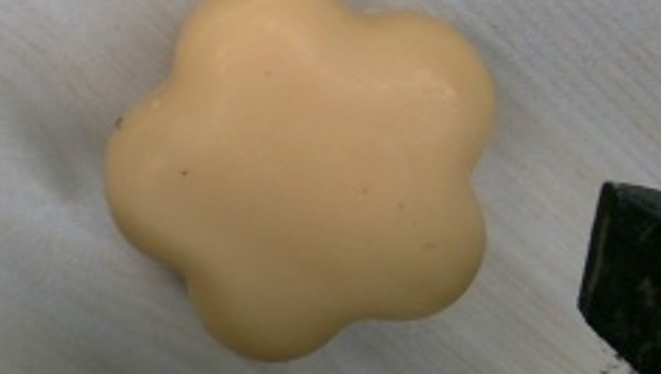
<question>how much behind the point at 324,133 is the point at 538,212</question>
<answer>1.9 inches</answer>
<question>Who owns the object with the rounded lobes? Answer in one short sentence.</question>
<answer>I can't tell who owns it from the photo.</answer>
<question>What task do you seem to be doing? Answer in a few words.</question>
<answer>Possibly reaching for a flower-shaped object</answer>
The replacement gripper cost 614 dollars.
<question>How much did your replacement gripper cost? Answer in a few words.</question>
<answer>614 dollars</answer>
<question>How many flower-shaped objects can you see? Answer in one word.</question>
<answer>One</answer>
